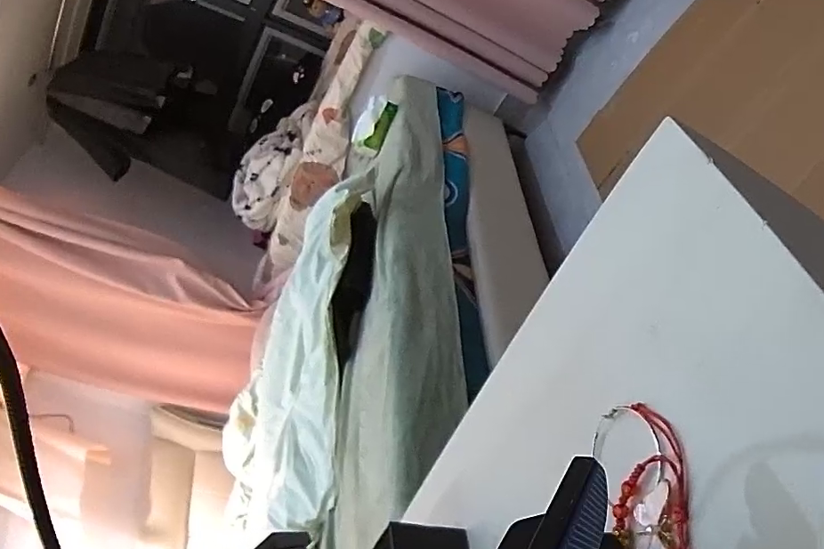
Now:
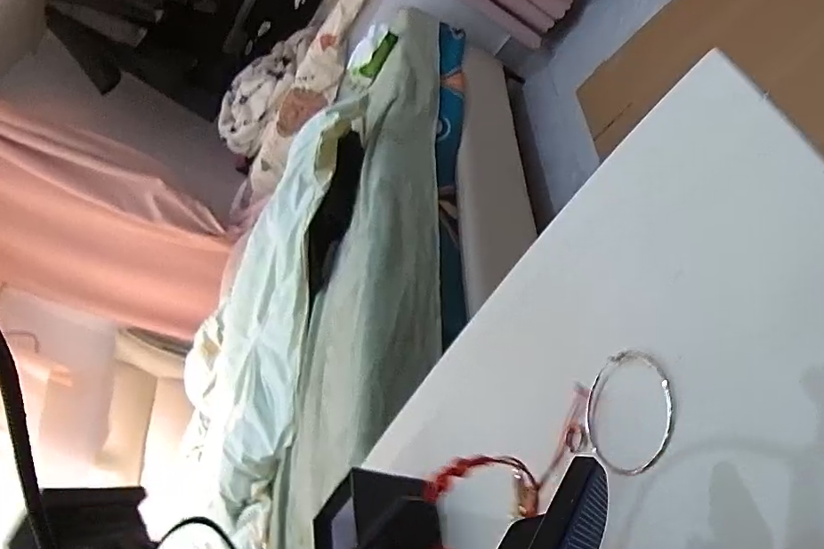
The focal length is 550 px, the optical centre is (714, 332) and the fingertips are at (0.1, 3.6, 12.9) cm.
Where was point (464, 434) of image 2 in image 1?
[492, 484]
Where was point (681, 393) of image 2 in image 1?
[687, 434]
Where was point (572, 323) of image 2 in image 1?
[577, 375]
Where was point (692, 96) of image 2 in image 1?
[657, 159]
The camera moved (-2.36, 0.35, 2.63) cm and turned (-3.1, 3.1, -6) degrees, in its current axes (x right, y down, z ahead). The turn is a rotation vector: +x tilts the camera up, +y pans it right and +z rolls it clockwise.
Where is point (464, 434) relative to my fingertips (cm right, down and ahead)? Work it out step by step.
In image 1: (492, 484)
Lens distortion: too large to triangulate
Depth ≈ 30.6 cm
Right of the camera ≈ -15.2 cm
Down from the camera ≈ 6.2 cm
Offset = (right, down, depth) - fingertips = (-15.2, 6.2, 30.6) - (0.1, 3.6, 12.9) = (-15.3, 2.6, 17.7) cm
Between the fingers? no
